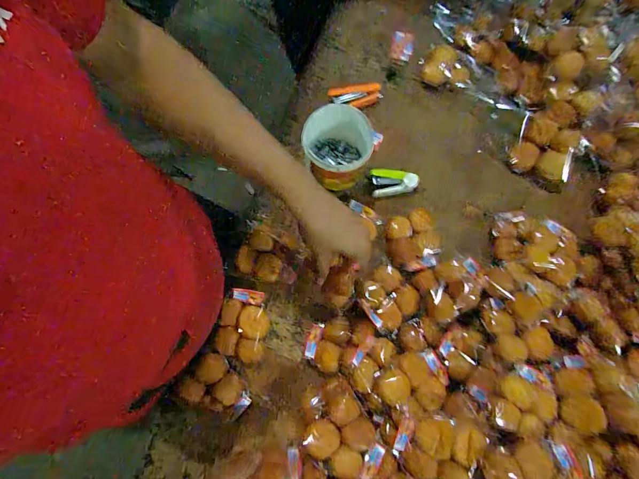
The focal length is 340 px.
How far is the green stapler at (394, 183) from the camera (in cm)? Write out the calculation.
Endpoints: (369, 178), (419, 178)
Real size ≈ 9.2 cm
Size in pixels = 419 − 369 = 50 px
Distance = focal length × real size / size in pixels = 340 × 9.2 / 50 = 62.6 cm
